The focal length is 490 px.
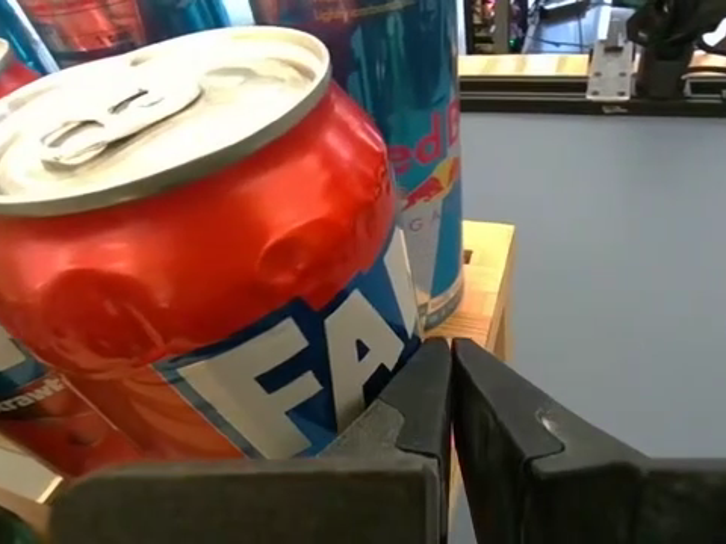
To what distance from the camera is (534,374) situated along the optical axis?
1.158 feet

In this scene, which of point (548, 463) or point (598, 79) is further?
point (598, 79)

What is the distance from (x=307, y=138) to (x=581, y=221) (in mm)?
449

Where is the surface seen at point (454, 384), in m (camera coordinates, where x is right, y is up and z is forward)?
(0.017, -0.021, 0.089)

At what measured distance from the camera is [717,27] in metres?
0.469

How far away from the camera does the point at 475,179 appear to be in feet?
1.809

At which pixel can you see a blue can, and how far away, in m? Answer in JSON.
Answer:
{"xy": [434, 166], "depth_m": 0.136}

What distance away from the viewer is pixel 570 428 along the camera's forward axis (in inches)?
2.49

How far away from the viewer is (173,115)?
7.6 cm

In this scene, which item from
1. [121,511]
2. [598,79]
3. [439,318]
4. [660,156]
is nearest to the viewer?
[121,511]

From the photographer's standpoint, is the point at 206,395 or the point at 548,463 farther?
the point at 206,395

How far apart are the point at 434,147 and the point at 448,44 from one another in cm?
2.6

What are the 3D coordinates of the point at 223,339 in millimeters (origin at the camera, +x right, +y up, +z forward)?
(-20, -10, 73)

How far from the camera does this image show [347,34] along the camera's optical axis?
0.111 m

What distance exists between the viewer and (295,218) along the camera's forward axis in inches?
2.79

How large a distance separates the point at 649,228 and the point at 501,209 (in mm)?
142

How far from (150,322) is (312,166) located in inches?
1.23

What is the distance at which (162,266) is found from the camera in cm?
6.7
